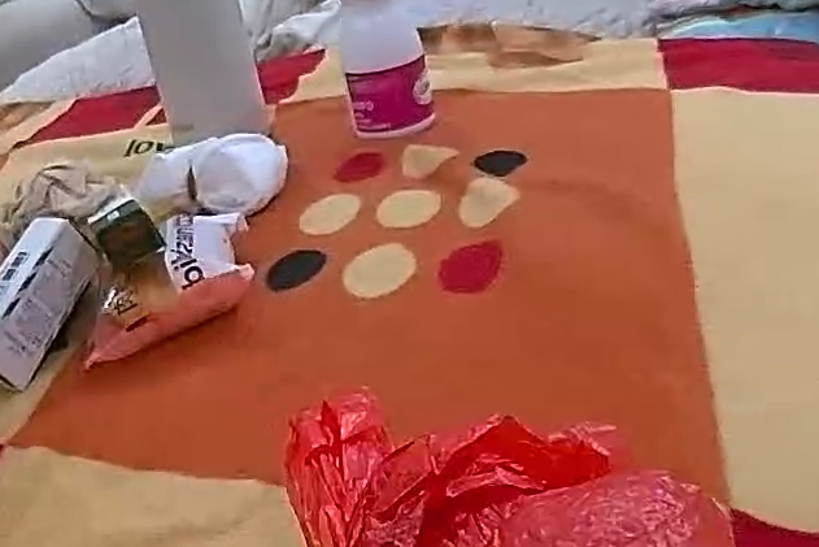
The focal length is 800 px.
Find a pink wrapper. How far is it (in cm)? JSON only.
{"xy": [188, 302], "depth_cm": 30.2}
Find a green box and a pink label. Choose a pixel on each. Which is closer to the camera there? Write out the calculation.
Green box: at (126, 237), depth ≈ 30.1 cm
Pink label: at (391, 101), depth ≈ 43.6 cm
Compare the depths: 30.1 < 43.6
Closer to the camera: green box
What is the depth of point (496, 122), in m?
0.440
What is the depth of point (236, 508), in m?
0.229
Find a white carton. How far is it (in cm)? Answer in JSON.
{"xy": [29, 304], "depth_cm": 29.9}
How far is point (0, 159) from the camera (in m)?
0.585
